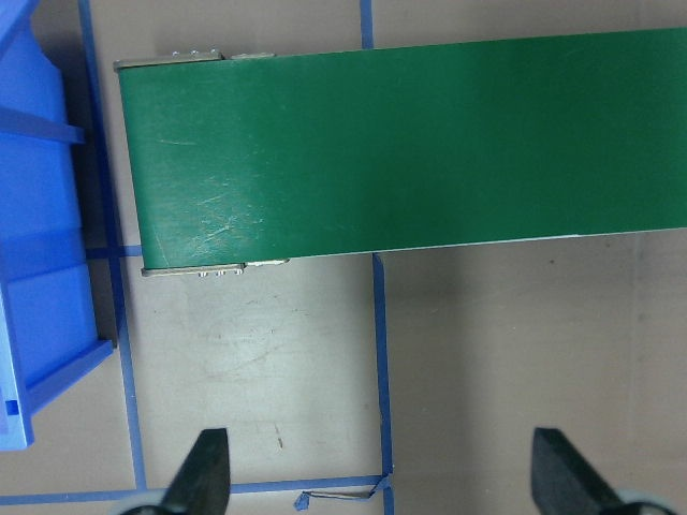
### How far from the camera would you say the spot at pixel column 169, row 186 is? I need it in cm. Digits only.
38

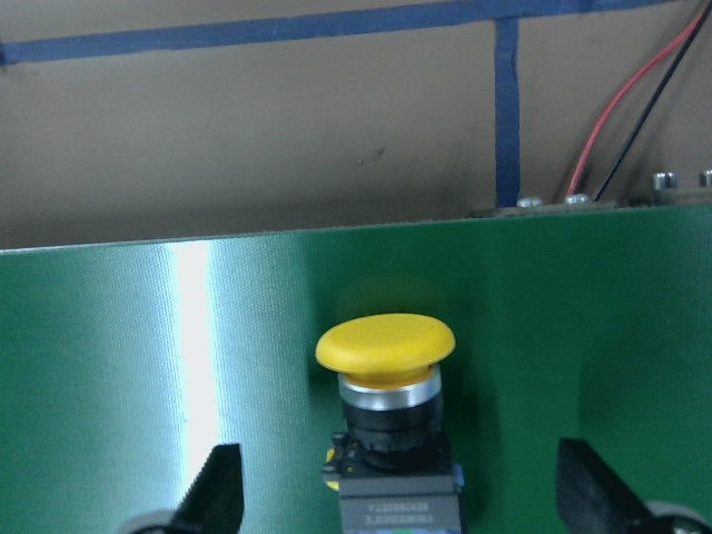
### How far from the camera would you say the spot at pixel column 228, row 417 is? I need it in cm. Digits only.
18

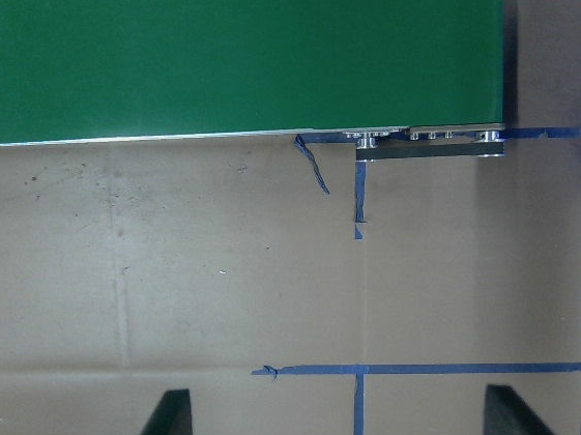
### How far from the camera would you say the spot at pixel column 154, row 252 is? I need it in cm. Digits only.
50

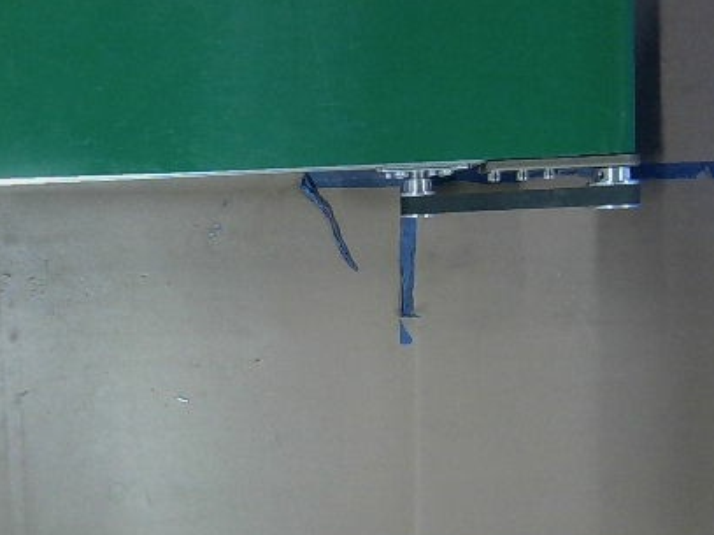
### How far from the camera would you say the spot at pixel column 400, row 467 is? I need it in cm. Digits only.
51

